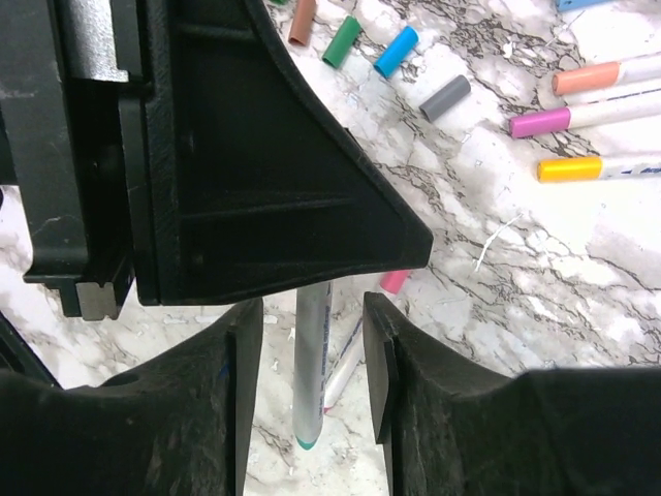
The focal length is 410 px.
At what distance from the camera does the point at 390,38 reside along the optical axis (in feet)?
0.847

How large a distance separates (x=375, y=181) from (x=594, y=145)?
0.608ft

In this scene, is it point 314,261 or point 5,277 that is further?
point 5,277

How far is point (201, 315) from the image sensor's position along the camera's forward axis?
29.4 centimetres

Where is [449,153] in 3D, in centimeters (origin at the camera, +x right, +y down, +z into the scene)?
(7.2, -5.9, 25.0)

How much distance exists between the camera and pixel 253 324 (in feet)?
0.406

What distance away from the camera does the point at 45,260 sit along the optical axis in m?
0.080

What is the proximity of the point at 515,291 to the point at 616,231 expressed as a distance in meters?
0.064

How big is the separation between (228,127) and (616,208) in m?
0.229

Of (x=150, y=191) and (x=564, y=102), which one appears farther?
(x=564, y=102)

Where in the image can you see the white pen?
[310,382]

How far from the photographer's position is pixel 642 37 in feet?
0.736

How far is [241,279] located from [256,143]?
3.6 cm

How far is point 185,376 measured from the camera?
2.95 inches

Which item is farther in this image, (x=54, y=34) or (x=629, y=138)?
(x=629, y=138)

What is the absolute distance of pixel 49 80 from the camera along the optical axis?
0.222 feet

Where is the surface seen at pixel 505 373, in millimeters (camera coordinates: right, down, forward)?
(104, 75, 244)

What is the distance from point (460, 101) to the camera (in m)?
0.249
